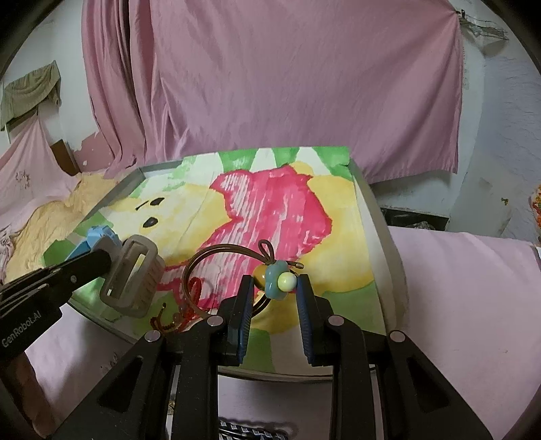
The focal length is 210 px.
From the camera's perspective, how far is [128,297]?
115 millimetres

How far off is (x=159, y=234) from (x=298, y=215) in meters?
0.16

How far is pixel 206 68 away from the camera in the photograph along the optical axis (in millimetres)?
653

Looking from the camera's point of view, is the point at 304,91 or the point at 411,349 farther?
the point at 304,91

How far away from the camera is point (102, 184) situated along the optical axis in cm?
117.5

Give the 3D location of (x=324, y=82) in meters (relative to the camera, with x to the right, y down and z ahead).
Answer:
(0.206, -0.573, 0.653)

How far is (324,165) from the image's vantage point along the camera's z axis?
250mm

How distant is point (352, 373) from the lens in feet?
0.16

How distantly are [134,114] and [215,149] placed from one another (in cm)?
75.9

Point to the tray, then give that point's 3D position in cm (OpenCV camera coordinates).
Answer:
[375, 217], at (9.2, -1.0, 16.8)

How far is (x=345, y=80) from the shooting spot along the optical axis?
24.81 inches

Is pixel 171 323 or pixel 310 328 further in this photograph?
pixel 171 323

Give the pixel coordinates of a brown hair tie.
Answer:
(279, 281)

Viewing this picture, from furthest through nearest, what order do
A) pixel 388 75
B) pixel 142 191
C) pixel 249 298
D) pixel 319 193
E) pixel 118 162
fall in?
pixel 118 162 > pixel 388 75 > pixel 142 191 > pixel 319 193 > pixel 249 298

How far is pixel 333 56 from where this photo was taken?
0.58 meters

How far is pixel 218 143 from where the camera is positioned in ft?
2.68

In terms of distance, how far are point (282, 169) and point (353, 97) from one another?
681 millimetres

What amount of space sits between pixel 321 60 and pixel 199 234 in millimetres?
814

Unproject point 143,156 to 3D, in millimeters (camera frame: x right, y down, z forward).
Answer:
(-870, -483, 1158)
